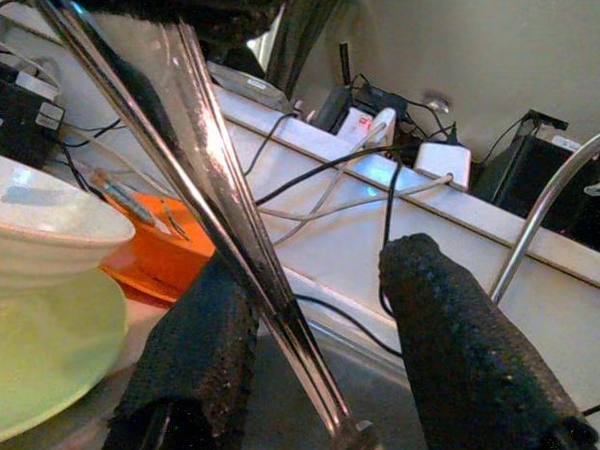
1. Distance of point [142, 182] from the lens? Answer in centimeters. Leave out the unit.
59.5
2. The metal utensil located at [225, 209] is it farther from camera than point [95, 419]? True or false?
false
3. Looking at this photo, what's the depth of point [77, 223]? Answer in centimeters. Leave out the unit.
25.7
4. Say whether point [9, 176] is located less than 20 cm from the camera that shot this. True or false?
false
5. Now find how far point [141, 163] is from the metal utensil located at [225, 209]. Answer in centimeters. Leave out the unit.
59.2
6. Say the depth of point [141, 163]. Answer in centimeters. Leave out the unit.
60.6
